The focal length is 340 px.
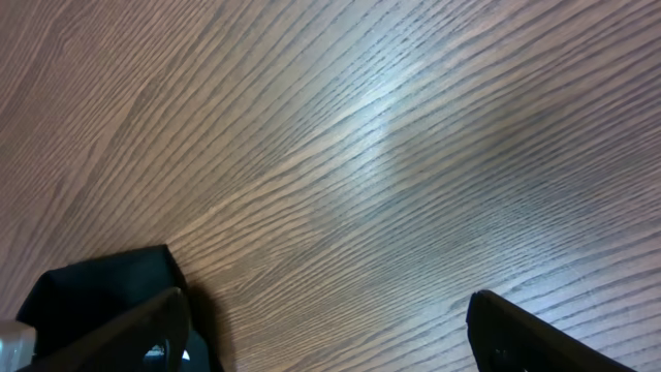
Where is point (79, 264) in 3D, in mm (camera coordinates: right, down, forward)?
(-269, 86, 360)

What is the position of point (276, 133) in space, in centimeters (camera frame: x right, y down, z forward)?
(-4.0, -4.0, 26.4)

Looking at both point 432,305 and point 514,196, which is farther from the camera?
point 432,305

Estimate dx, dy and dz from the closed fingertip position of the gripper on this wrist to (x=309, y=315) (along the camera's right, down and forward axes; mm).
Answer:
(-16, 83, 205)

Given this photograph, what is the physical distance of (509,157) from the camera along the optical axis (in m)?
0.217

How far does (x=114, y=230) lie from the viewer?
34.9 centimetres

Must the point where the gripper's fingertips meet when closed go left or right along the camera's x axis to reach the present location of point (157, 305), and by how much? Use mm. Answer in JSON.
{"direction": "left", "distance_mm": 40}

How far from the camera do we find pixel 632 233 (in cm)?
20.7

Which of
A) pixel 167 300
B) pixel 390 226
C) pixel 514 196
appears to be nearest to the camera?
pixel 167 300

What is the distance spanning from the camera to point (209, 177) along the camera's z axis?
294mm

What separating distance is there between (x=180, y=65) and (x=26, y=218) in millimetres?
293

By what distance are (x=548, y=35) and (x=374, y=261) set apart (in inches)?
7.45

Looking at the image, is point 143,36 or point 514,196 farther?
point 143,36

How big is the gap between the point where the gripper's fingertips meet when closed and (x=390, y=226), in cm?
16.7

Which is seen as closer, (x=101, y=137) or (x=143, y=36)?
(x=143, y=36)

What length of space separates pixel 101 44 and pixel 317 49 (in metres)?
0.203

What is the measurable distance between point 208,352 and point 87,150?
0.769 ft

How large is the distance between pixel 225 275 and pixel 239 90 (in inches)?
6.75

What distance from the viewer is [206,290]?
0.331 m

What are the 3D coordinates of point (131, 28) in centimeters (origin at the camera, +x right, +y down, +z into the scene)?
(-16.5, -13.2, 28.0)

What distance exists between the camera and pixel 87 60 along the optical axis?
0.303 m

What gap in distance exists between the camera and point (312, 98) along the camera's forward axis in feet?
0.813

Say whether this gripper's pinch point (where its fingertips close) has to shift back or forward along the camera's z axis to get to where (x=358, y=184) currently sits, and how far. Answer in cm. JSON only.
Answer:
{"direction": "forward", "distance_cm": 15.9}

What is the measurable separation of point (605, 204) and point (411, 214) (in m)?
0.119

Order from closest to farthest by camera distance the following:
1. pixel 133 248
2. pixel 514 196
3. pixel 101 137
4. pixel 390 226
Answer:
pixel 514 196, pixel 390 226, pixel 101 137, pixel 133 248

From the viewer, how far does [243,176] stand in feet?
0.930

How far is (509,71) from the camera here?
20.5 cm
